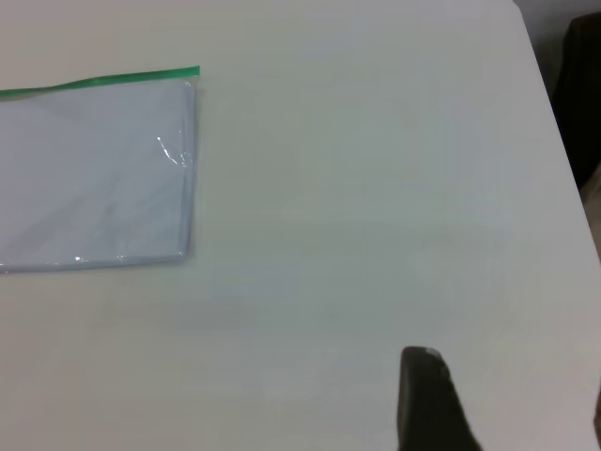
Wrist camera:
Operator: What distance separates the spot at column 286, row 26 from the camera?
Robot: Maybe 0.703 metres.
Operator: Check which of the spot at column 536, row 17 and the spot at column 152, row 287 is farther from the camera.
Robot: I think the spot at column 536, row 17.
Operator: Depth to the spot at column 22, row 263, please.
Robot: I'd estimate 0.534 metres.
